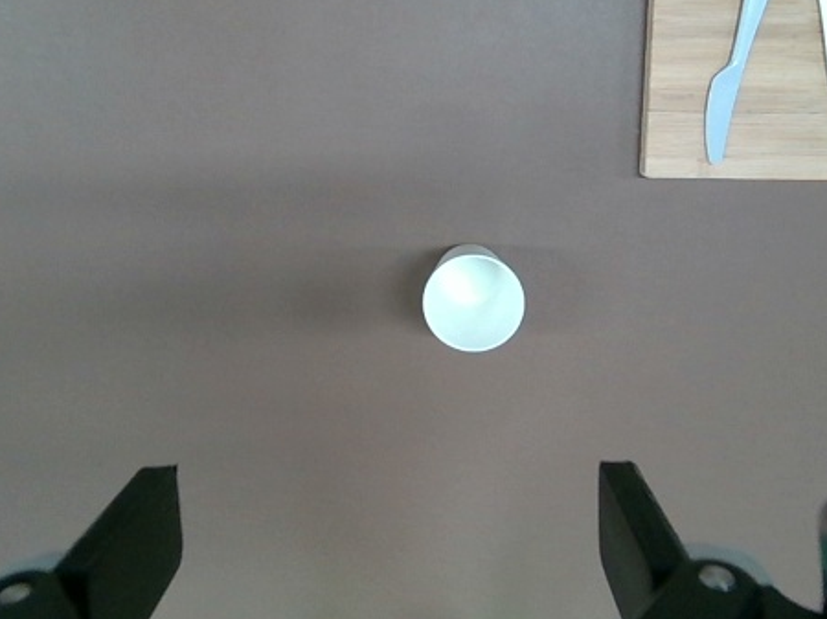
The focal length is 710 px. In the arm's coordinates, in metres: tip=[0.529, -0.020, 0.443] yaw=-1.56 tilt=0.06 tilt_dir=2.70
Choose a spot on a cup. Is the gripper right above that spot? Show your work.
Cup: at (475, 300)
Spot straight below the gripper: (432, 196)
Error right in the image ≈ 0.032 m
Error up in the image ≈ -0.068 m
Image right, in the arm's axes = (cos(yaw), sin(yaw)) = (cos(-1.56), sin(-1.56)) = (0.011, -1.000)
Image up, in the arm's axes = (-sin(yaw), cos(yaw)) = (1.000, 0.011)
Move = error right × image right + error up × image up = 0.032 × (0.011, -1.000) + (-0.068) × (1.000, 0.011) = (-0.068, -0.033) m
Goal = tip + move = (0.529, -0.020) + (-0.068, -0.033) = (0.461, -0.053) m
Distance to move = √((-0.068)² + (-0.033)²) = 0.076 m
Lined up (within 0.02 m)? 0.076 ≥ 0.02, so no
